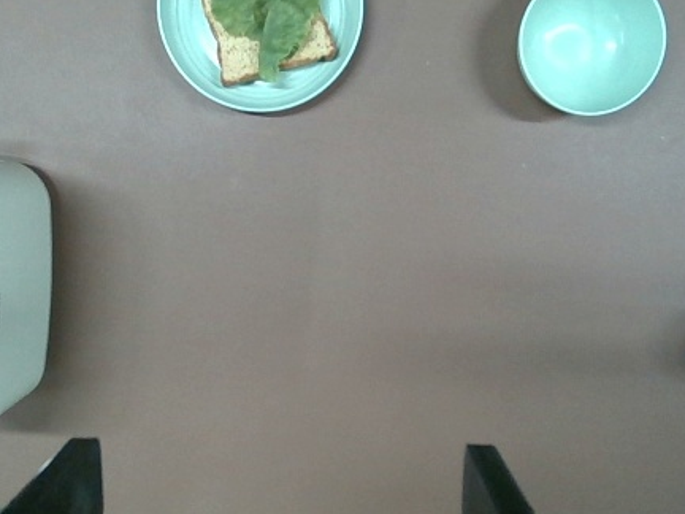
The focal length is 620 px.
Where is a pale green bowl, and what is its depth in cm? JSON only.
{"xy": [593, 24], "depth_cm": 59.3}
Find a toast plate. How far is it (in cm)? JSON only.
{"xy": [187, 38], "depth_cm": 60.2}
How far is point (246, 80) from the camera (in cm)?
60.1
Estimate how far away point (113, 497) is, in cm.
67.2
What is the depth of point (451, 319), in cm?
64.6
